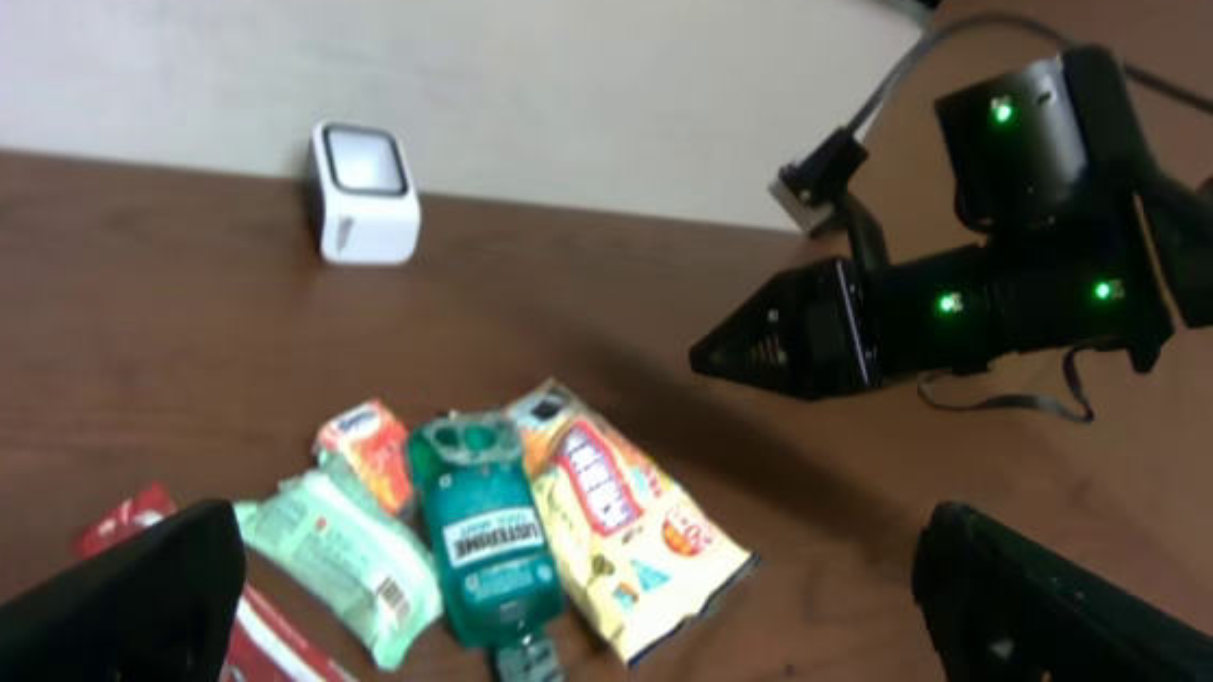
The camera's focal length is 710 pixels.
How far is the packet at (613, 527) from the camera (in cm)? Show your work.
True size ≈ 18.0 cm
Endpoints: (506, 410), (694, 615)
Size in the image = √((694 − 506)² + (615 − 410)²) = 278 px
Distance = focal length × true size / size in the image = 710 × 18.0 / 278 = 46.0 cm
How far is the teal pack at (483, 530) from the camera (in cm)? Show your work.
True size ≈ 6.4 cm
Endpoints: (431, 544), (538, 517)
Size in the image = √((538 − 431)² + (544 − 517)²) = 110 px
Distance = focal length × true size / size in the image = 710 × 6.4 / 110 = 41.3 cm
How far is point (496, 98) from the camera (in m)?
0.775
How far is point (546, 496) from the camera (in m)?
0.457
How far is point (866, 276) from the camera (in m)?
0.347
